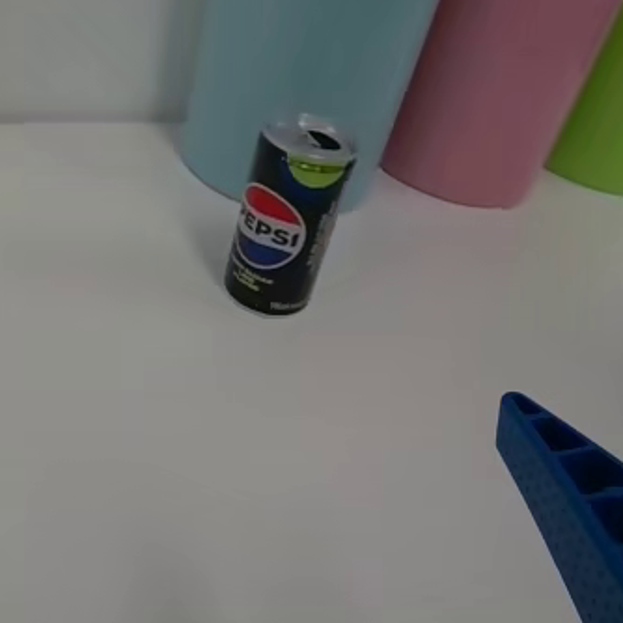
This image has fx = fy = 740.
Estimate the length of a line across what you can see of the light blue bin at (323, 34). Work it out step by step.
Physical size ≈ 14.9 cm
Opposite edges: (202, 6), (416, 59)
Apparent size = √((416 - 202)² + (59 - 6)²) = 220 px
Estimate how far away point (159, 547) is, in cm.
27.5
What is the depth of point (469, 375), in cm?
39.9
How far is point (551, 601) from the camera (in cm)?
28.7
